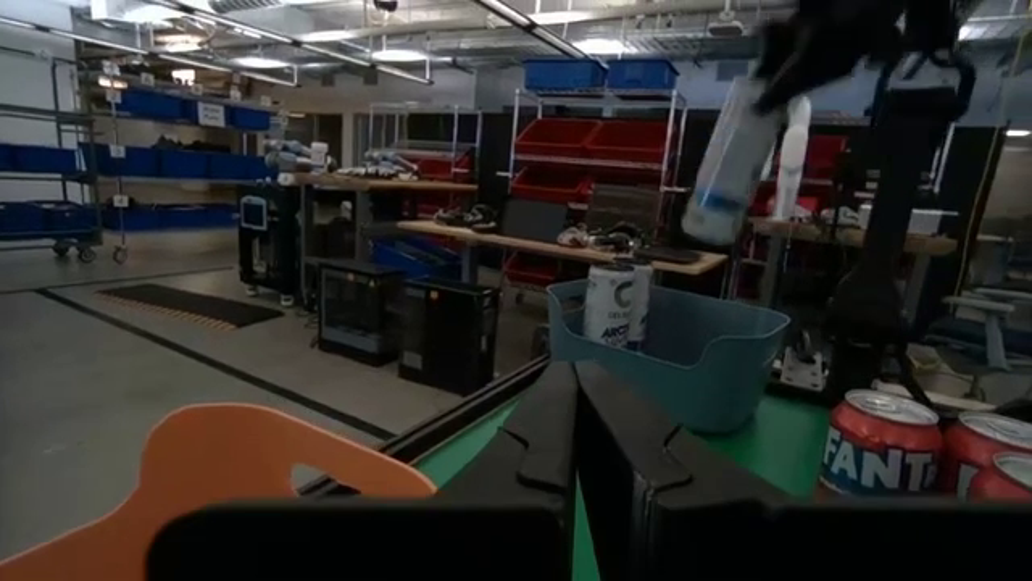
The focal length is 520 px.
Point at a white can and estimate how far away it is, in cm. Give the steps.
Position in the image: (610, 276)
Edges: (586, 301), (631, 307)
Span in the image = √((631 − 586)² + (307 − 301)²) = 45 px
True span ≈ 5.4 cm
Depth = focal length × true span ÷ span in the image = 520 × 5.4 ÷ 45 = 62.4 cm
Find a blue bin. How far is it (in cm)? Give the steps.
Position in the image: (636, 73)
Edges: (608, 74), (678, 74)
Span in the image = 678 − 608 = 70 px
True span ≈ 45.1 cm
Depth = focal length × true span ÷ span in the image = 520 × 45.1 ÷ 70 = 335.0 cm
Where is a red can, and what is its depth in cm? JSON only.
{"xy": [882, 444], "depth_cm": 33.6}
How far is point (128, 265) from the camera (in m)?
4.400
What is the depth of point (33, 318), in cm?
312.1
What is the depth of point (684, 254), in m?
2.648
